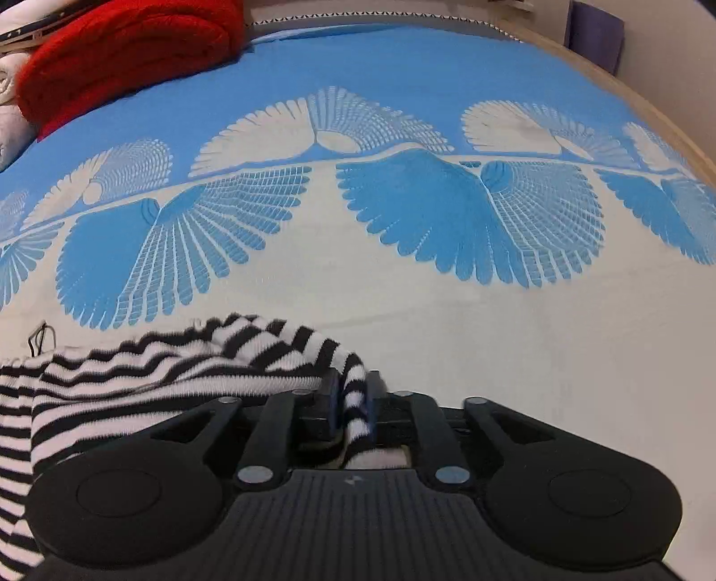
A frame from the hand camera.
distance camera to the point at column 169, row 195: 26.8 cm
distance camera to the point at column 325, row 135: 32.0 cm
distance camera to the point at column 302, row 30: 69.1 cm
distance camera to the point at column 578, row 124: 39.3 cm
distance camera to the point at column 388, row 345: 18.3 cm
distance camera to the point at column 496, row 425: 7.5 cm
